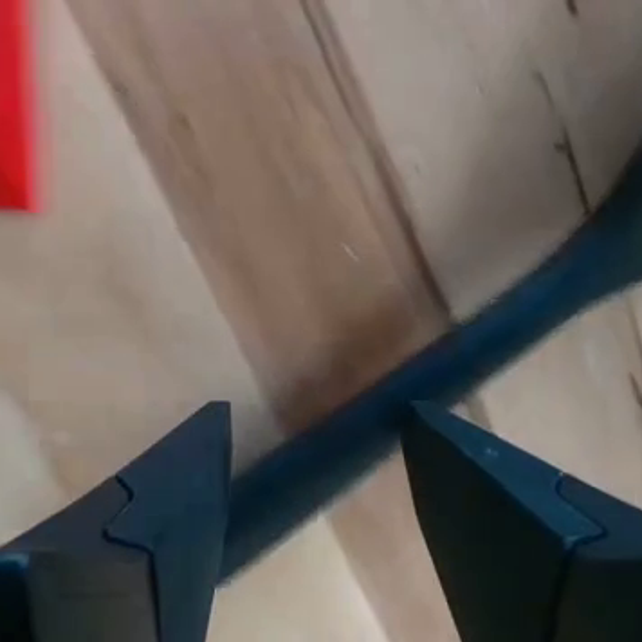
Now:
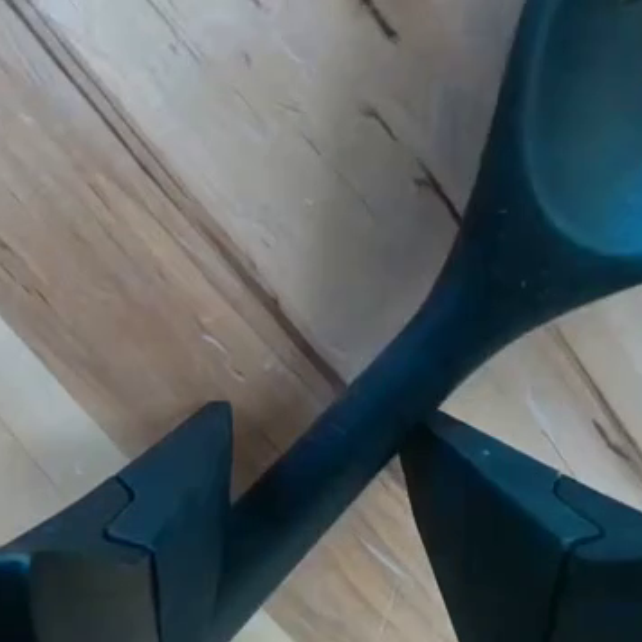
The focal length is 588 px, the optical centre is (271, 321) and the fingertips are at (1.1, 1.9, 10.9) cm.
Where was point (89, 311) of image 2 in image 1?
[247, 202]
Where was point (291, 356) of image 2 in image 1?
[410, 276]
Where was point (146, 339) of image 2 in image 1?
[291, 239]
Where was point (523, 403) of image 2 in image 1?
[582, 346]
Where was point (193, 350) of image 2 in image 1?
[330, 256]
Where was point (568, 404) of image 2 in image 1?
[616, 354]
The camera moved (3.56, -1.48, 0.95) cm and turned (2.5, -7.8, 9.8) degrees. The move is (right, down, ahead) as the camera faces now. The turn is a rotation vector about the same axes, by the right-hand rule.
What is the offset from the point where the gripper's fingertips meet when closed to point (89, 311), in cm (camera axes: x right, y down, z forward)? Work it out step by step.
In image 1: (247, 202)
Lens distortion: small
Corrected for the turn = (247, 202) rotated by (-2.5, 7.8, -9.8) degrees = (309, 227)
Shift in x = 309 - 89 = 220 px
Pixels from centre = 309 - 271 = 38 px
Depth = (focal length * move right - pixels from centre * move ahead) / shift = (588 * 3.56 - 38 * 0.95) / 220 = (2093.28 - 36.1) / 220 = 2057.18 / 220 = 9.4 cm
Right of the camera = (x - centre x) * depth / focal length = (89 - 271) * 9.4 / 588 = -2.9 cm
Down from the camera = (y - centre y) * depth / focal length = (311 - 321) * 9.4 / 588 = -0.2 cm
Offset = (right, down, depth) - fingertips = (-2.9, -0.2, 9.4) - (1.1, 1.9, 10.9) = (-4.0, -2.1, -1.5) cm
Is that point where the fingertips would close? no
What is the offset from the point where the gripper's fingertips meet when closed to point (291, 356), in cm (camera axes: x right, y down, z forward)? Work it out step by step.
In image 1: (410, 276)
Lens distortion: small
Corrected for the turn = (410, 276) rotated by (-2.5, 7.8, -9.8) degrees = (489, 269)
Shift in x = 489 - 291 = 198 px
Pixels from centre = 489 - 271 = 218 px
Depth = (focal length * move right - pixels from centre * move ahead) / shift = (588 * 3.56 - 218 * 0.95) / 198 = (2093.28 - 207.1) / 198 = 1886.18 / 198 = 9.5 cm
Right of the camera = (x - centre x) * depth / focal length = (291 - 271) * 9.5 / 588 = 0.3 cm
Down from the camera = (y - centre y) * depth / focal length = (356 - 321) * 9.5 / 588 = 0.6 cm
Offset = (right, down, depth) - fingertips = (0.3, 0.6, 9.5) - (1.1, 1.9, 10.9) = (-0.8, -1.3, -1.4) cm
Is that point where the fingertips would close? maybe
